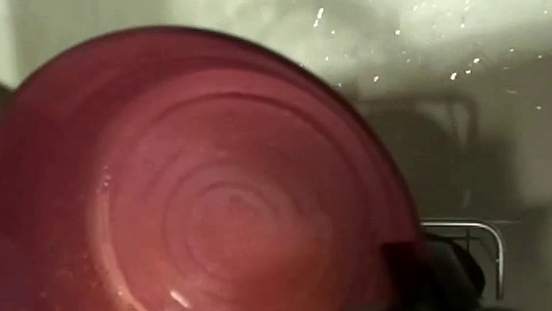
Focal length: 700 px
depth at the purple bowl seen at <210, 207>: 8 in
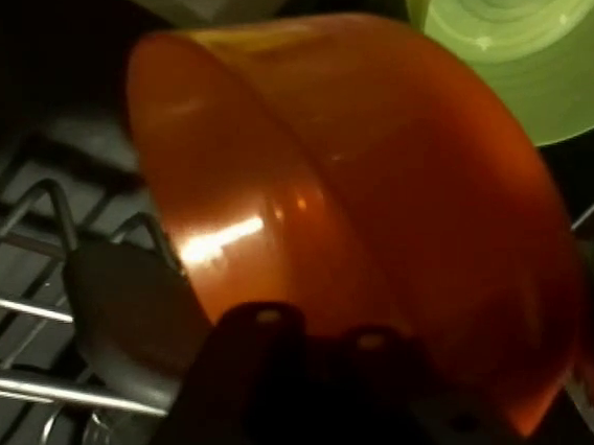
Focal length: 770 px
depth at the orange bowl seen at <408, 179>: 5 in
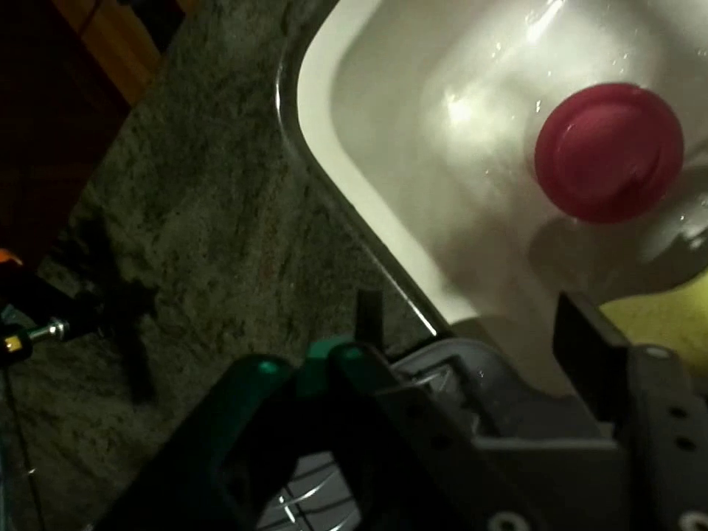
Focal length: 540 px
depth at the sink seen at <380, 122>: 19 in
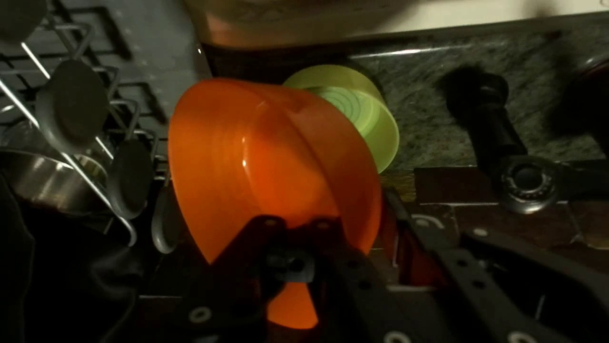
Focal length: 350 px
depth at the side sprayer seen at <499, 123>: 10 in
